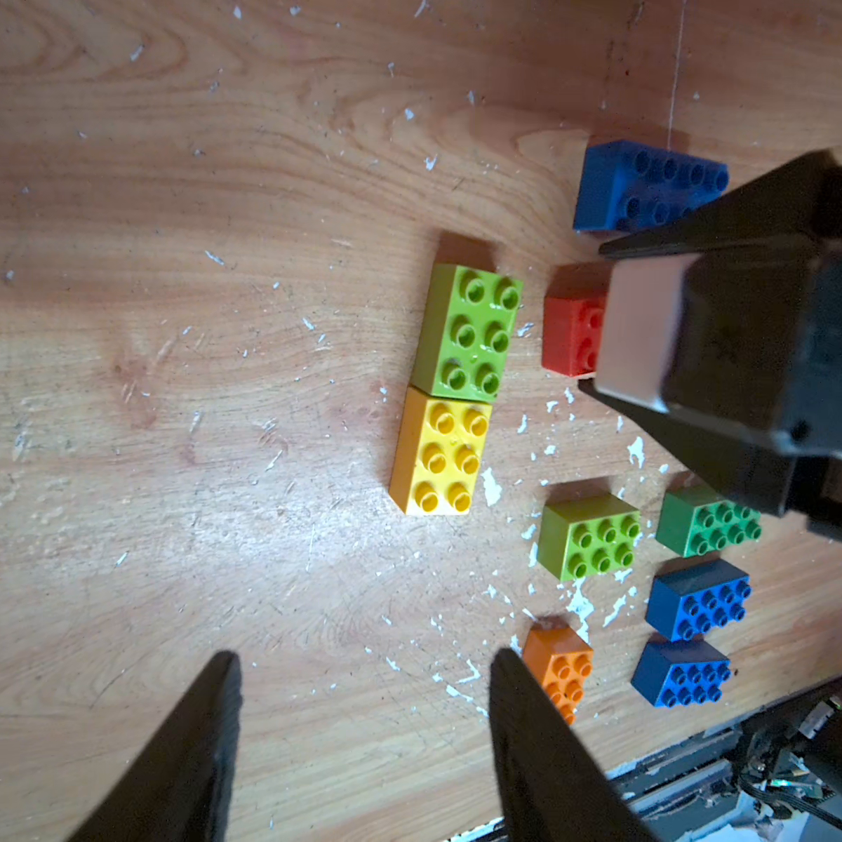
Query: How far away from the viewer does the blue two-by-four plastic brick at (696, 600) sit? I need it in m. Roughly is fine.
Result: I'd estimate 0.29 m.
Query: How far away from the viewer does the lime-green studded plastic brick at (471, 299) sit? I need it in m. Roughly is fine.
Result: I'd estimate 0.18 m.
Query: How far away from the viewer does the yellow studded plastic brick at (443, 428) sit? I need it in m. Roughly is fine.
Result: I'd estimate 0.19 m.
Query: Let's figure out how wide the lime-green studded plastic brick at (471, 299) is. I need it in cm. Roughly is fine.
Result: It's about 4 cm across.
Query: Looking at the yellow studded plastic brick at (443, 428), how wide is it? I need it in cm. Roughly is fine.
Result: I'd estimate 4 cm.
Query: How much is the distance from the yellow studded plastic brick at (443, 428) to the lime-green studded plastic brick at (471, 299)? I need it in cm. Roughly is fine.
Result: Looks like 5 cm.
